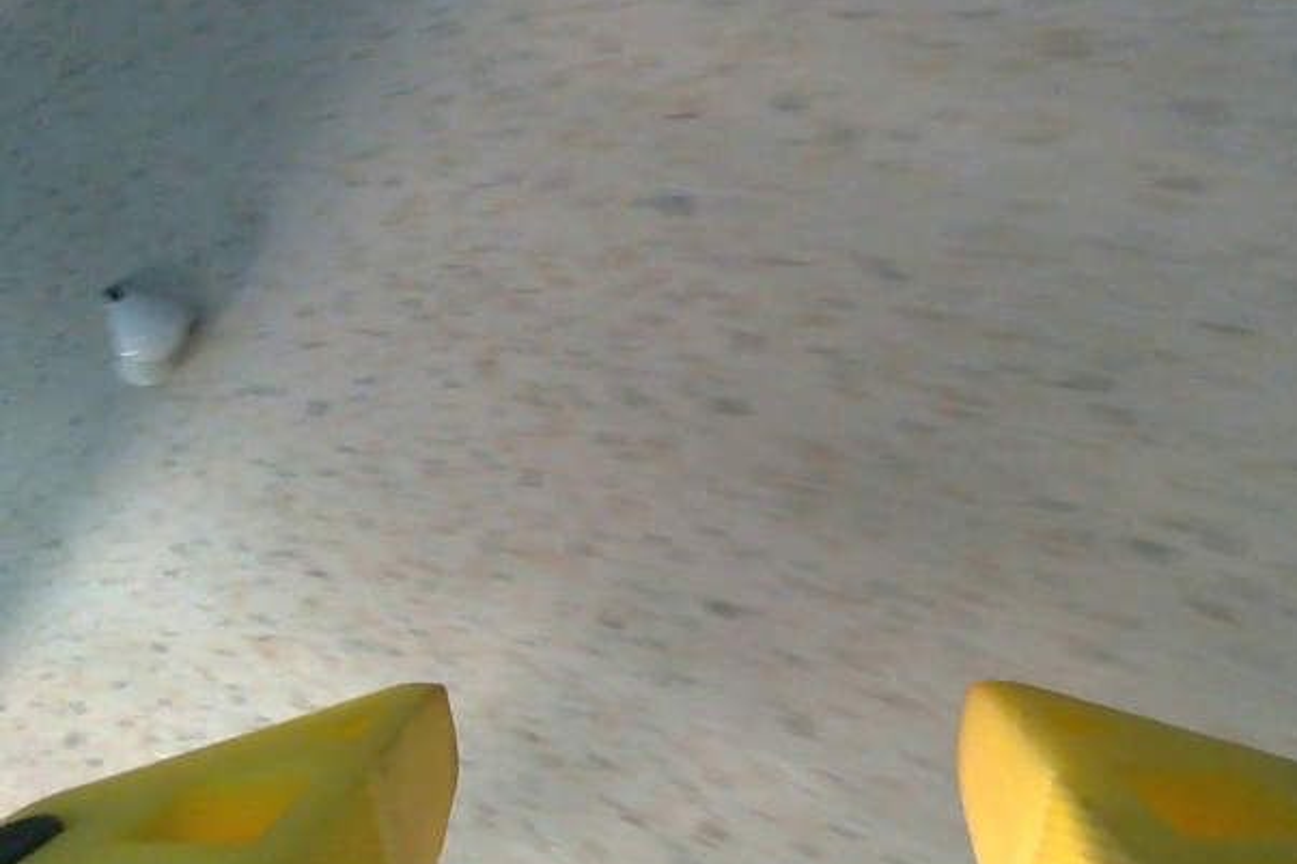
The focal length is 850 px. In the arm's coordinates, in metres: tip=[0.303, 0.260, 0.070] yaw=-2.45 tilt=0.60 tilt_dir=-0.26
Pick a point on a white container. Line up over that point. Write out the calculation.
White container: at (151, 328)
Where the gripper would land: (827, 617)
Gap right in the picture ~ -0.157 m
Gap up in the picture ~ 0.058 m
Picture right, in the arm's axes = (cos(yaw), sin(yaw)) = (cos(-2.45), sin(-2.45)) = (-0.770, -0.638)
Picture up, in the arm's axes = (-sin(yaw), cos(yaw)) = (0.638, -0.770)
Move = gap right * picture right + gap up * picture up = -0.157 * (-0.770, -0.638) + 0.058 * (0.638, -0.770) = (0.158, 0.056) m
Goal = tip + move = (0.303, 0.260) + (0.158, 0.056) = (0.461, 0.316) m
Distance to move = sqrt(0.158**2 + 0.056**2) = 0.168 m
Lined up before the move (within 0.02 m)? 0.168 >= 0.02, so no
